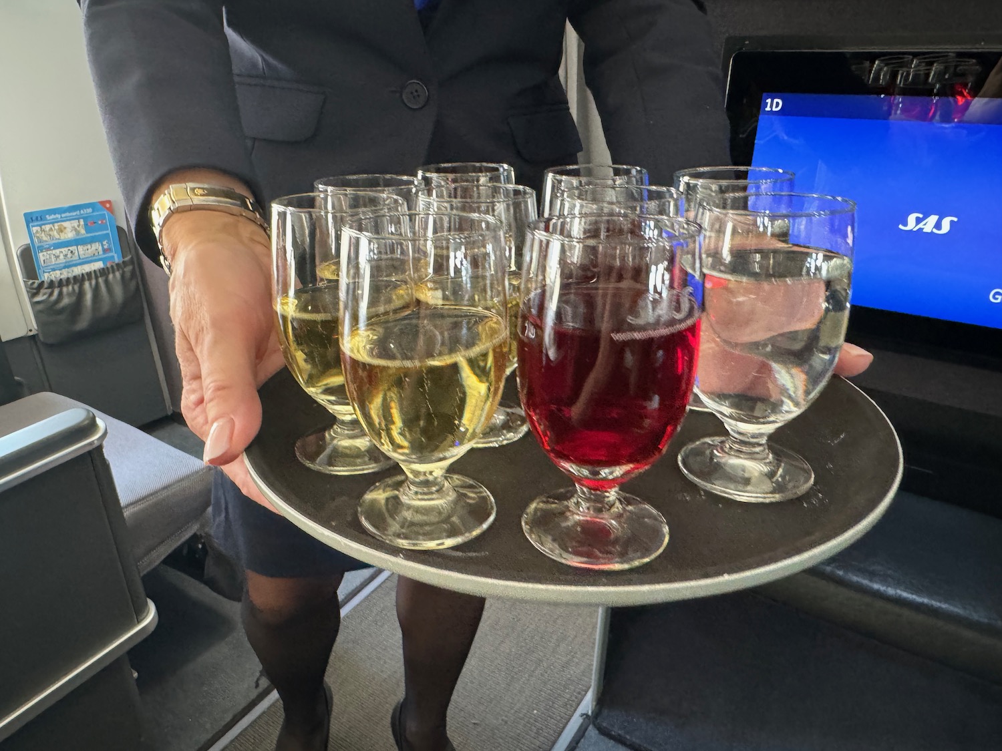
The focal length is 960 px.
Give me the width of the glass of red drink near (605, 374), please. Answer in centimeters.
Approx. 6.8 centimeters.
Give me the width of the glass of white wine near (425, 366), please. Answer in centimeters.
Approx. 6.6 centimeters.
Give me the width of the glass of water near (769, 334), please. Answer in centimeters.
Approx. 6.1 centimeters.
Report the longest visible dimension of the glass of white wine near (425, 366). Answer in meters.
Approx. 0.137 meters.
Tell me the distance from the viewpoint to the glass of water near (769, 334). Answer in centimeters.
Approx. 41.5 centimeters.
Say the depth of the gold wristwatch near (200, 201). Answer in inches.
Approx. 20.3 inches.
